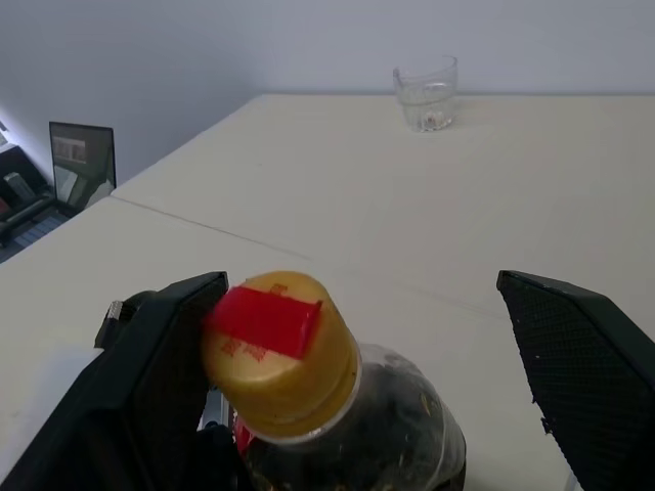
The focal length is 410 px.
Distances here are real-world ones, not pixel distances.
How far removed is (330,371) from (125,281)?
446 millimetres

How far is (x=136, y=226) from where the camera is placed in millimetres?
557

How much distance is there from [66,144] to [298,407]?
1.105 metres

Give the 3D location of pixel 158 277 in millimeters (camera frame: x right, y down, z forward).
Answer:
(-183, 36, 448)

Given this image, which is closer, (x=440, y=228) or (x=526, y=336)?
(x=526, y=336)

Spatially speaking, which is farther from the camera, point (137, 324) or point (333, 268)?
point (333, 268)

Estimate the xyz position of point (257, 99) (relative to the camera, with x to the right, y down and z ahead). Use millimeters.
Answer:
(-135, -304, 840)

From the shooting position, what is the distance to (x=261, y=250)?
44.0 centimetres

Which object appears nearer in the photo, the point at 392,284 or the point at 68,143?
the point at 392,284

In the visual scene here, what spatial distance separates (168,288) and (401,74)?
567mm

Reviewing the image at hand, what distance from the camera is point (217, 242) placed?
0.472m

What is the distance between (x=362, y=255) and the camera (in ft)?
1.276

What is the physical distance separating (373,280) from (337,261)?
48 millimetres

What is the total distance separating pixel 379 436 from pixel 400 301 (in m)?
0.248

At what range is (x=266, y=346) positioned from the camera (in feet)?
0.243

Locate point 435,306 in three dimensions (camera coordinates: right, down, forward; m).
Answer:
(0.090, 0.049, 0.320)

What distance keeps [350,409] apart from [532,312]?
0.045 meters

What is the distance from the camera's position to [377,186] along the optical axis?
47.7 centimetres

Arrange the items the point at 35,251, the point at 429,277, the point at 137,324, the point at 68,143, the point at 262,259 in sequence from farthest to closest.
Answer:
the point at 68,143 → the point at 35,251 → the point at 262,259 → the point at 429,277 → the point at 137,324

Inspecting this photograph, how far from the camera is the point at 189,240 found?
1.612 ft

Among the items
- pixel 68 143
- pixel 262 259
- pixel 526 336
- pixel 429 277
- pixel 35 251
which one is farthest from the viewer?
pixel 68 143

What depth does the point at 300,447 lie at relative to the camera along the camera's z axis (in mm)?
85

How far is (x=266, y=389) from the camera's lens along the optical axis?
7.1 centimetres
